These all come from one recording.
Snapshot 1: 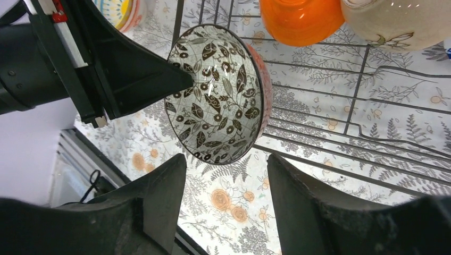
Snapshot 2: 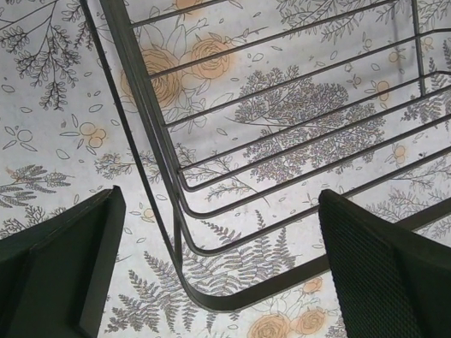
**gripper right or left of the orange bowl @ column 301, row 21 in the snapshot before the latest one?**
left

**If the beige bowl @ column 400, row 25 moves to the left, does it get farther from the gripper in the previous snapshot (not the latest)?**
no

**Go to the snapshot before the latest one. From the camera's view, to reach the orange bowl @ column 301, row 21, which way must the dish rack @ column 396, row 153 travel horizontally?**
left

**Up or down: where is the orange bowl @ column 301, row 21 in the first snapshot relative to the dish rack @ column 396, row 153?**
up

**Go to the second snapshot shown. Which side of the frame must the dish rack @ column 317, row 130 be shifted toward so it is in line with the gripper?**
left

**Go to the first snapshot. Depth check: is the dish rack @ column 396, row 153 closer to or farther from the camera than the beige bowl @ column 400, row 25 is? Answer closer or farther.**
farther

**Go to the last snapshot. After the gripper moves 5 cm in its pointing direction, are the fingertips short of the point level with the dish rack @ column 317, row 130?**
yes

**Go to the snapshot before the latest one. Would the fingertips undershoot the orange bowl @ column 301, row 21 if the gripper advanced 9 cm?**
yes

